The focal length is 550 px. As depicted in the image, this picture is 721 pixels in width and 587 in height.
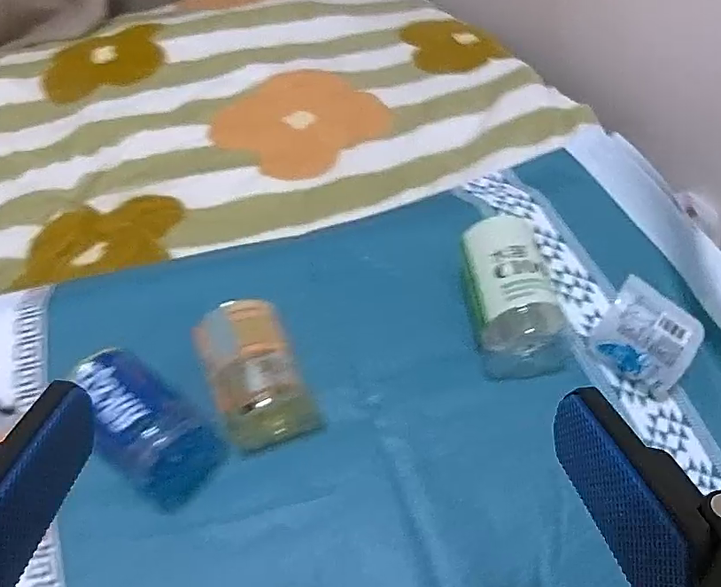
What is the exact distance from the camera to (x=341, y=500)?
33.0 cm

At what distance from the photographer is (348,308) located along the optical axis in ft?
1.379

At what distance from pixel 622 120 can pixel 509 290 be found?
821 mm

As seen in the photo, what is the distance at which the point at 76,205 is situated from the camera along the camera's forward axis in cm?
73.5

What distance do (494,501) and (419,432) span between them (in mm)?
70

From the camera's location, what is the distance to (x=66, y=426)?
9.5cm

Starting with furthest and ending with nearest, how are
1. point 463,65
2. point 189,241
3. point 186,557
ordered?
point 463,65, point 189,241, point 186,557

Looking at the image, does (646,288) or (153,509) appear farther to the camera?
(646,288)

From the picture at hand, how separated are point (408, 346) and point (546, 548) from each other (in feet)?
0.583

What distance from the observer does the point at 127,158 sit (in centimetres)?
79.0

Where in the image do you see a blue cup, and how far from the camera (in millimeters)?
[145,428], 287 millimeters

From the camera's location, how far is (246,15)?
105.2 centimetres

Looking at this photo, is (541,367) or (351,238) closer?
(541,367)

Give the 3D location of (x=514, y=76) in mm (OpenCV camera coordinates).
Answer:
(285, -387, 911)

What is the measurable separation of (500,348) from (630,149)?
287mm

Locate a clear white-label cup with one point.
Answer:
[641, 335]

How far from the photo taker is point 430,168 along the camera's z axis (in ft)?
2.583

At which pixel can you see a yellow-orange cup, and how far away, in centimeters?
(253, 375), 31.5 centimeters

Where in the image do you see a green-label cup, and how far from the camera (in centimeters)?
(512,295), 36.0 centimeters

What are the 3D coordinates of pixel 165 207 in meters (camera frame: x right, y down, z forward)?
(-0.276, -0.118, 0.733)

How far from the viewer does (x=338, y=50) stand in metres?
0.992
